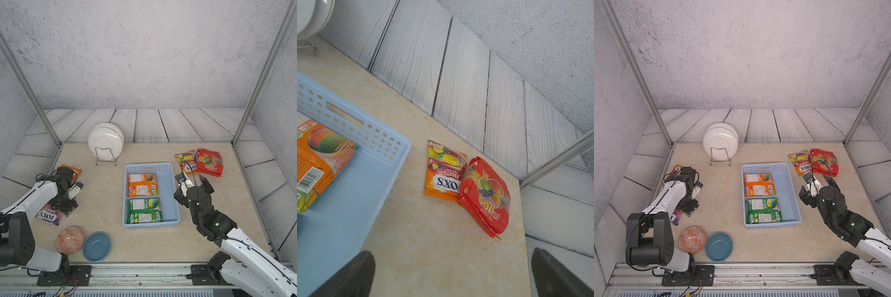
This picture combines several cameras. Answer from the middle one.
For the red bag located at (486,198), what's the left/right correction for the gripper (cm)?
7.3 cm to the right, roughly.
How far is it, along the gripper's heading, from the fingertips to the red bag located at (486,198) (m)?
Approx. 0.250 m.
